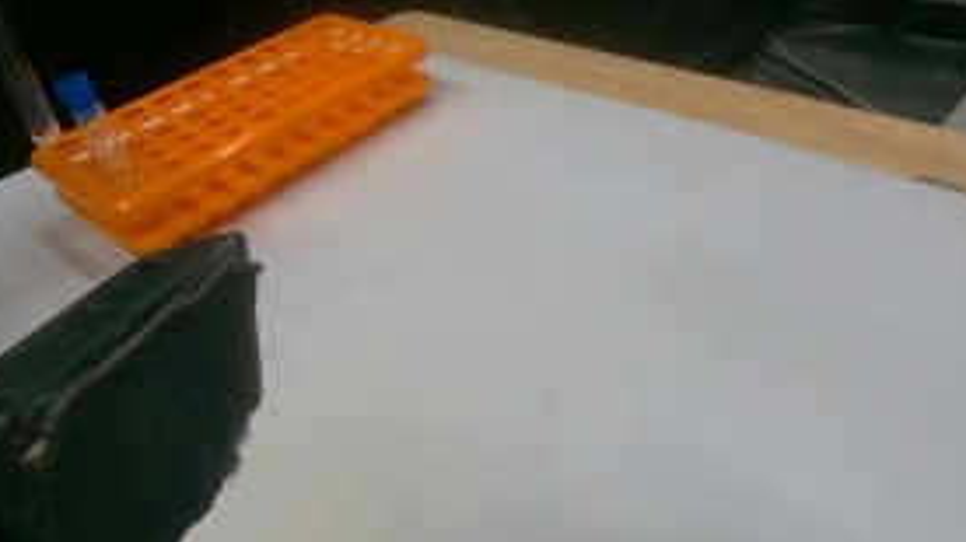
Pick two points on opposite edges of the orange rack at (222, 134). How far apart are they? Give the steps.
Physical size: about 23.9 cm
Opposite edges: (80, 208), (426, 48)
Size in the image = sqrt((426 - 80)^2 + (208 - 48)^2) = 381 px
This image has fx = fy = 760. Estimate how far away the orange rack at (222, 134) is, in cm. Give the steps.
Depth = focal length * physical size / size in the image = 760 * 23.9 / 381 = 47.7 cm
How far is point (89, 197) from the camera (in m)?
0.426
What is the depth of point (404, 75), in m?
0.540
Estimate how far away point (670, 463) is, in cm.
29.9
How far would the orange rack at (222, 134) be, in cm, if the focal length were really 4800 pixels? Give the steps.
Depth = focal length * physical size / size in the image = 4800 * 23.9 / 381 = 301.1 cm
